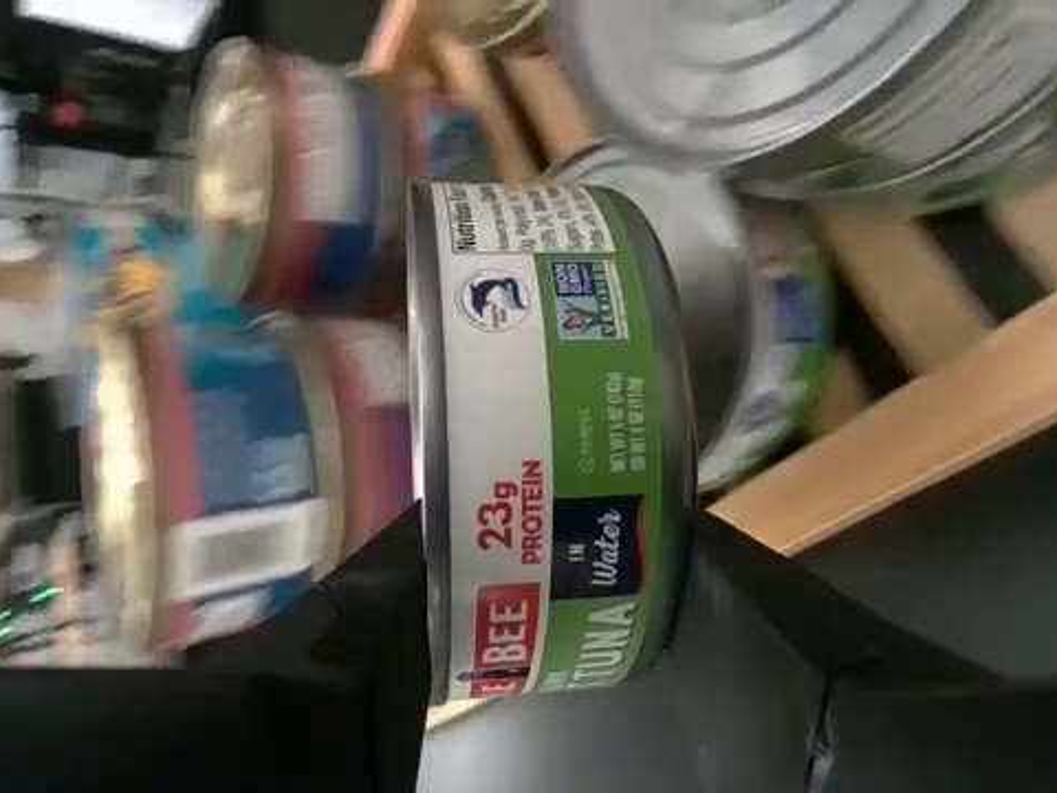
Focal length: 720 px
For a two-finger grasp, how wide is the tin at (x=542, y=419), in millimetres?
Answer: 33mm
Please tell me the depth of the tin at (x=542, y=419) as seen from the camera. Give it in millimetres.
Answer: 83mm
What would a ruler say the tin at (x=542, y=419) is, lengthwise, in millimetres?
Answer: 69mm
